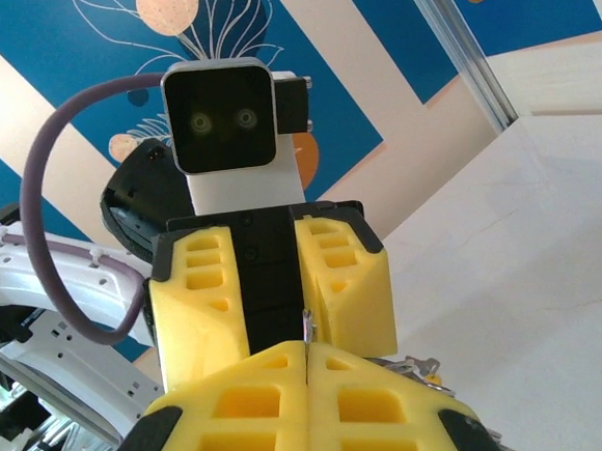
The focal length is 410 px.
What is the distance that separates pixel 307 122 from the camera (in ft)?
0.57

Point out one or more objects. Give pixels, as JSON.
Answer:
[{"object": "ring", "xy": [306, 323]}]

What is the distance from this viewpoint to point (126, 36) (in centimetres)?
67.6

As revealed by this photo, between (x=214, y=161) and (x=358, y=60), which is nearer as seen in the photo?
(x=214, y=161)

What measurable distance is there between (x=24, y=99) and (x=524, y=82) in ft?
2.88

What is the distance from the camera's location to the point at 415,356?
516 mm

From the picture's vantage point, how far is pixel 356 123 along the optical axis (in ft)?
2.61

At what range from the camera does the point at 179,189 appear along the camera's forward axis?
243 mm

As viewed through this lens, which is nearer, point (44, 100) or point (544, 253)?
point (544, 253)

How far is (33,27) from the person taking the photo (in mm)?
645

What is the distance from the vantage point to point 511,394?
397 mm

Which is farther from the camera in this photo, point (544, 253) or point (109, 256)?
point (544, 253)

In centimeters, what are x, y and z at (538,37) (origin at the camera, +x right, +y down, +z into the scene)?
(38.5, -30.5, 64.5)

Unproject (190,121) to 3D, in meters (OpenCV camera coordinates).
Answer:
(-0.044, -0.041, 0.162)

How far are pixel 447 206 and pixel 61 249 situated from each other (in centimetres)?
60.5

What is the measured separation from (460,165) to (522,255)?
1.273 ft

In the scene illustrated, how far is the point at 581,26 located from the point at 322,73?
1.342 ft

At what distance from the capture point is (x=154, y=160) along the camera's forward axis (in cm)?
24.3
